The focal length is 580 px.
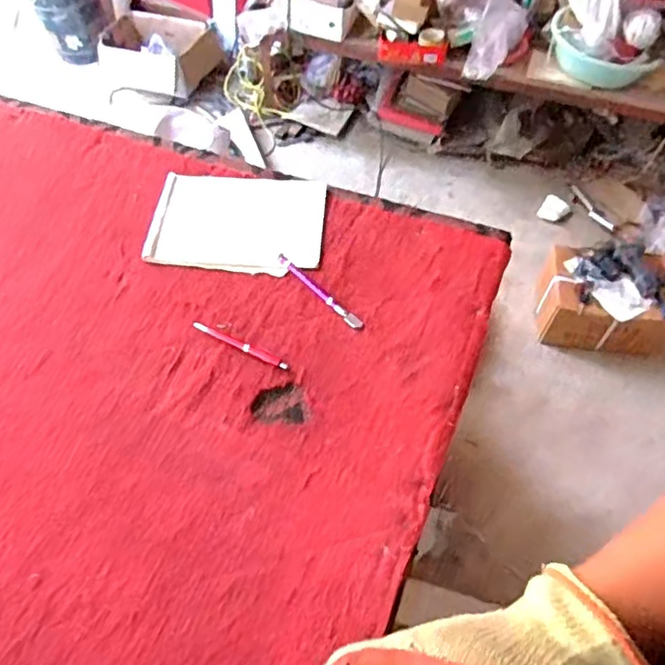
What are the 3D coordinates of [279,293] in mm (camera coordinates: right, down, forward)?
(-74, -54, 817)

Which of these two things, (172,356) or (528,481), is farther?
(528,481)

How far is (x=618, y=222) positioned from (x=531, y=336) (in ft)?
2.08

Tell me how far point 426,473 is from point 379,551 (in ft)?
0.35

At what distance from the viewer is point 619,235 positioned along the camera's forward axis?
2.04m

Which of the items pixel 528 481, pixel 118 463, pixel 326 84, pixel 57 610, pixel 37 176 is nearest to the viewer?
pixel 57 610

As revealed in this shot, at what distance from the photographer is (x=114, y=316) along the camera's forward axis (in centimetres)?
80.9

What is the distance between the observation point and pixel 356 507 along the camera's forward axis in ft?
2.15

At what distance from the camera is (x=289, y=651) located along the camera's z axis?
56.5cm

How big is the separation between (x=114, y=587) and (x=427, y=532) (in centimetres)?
98.4

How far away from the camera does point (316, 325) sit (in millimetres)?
784

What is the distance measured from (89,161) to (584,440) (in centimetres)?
135.2

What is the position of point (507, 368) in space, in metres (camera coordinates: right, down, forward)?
(0.497, 0.101, 1.659)

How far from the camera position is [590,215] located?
80.01 inches

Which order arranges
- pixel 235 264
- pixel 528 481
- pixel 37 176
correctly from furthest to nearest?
pixel 528 481 > pixel 37 176 > pixel 235 264

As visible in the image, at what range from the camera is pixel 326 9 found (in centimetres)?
201.6

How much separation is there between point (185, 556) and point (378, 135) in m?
2.00

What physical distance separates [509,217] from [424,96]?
57.0 centimetres

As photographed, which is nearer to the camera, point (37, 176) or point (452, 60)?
point (37, 176)

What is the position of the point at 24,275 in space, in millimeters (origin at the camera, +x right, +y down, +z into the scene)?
(-443, -82, 839)

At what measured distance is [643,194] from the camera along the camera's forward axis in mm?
2087

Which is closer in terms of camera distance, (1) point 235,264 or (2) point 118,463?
(2) point 118,463

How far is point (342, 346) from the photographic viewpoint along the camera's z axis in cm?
76.5
